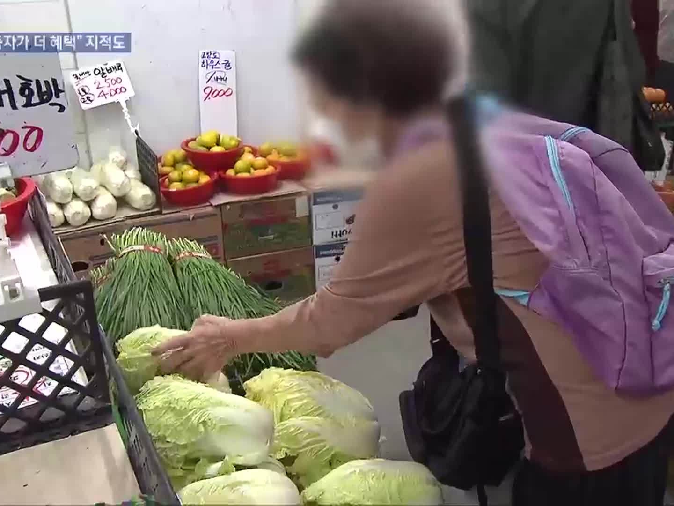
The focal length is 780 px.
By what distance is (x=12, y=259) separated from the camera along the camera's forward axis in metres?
0.79

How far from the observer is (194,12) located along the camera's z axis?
2.44 feet

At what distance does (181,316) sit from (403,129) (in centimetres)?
83

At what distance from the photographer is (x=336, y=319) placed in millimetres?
878

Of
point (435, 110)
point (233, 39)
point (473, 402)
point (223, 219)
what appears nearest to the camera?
point (435, 110)

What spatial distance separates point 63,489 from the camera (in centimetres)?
64

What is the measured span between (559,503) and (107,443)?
0.57 metres

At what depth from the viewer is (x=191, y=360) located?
1.00 meters

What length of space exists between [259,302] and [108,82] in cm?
50

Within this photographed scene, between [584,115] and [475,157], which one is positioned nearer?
[475,157]

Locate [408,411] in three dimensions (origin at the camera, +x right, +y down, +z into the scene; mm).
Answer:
(103, 226, 1116)

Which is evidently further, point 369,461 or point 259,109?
point 369,461

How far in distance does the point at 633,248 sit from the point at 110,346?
2.04 ft

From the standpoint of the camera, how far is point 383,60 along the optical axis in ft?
1.36

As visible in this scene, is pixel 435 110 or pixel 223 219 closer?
pixel 435 110

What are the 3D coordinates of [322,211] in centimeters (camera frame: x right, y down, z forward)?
(-1, -3, 55)

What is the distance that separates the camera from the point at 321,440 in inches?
36.2

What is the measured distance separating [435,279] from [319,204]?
32 cm

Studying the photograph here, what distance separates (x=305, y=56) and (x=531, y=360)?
583 mm

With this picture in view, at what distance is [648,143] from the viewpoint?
128 cm

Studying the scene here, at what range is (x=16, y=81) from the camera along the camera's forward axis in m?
0.78

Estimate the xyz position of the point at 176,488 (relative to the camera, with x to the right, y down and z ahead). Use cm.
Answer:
(-17, 26, 86)

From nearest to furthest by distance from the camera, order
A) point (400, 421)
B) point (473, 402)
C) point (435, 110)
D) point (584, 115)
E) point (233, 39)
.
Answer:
point (435, 110), point (233, 39), point (584, 115), point (473, 402), point (400, 421)
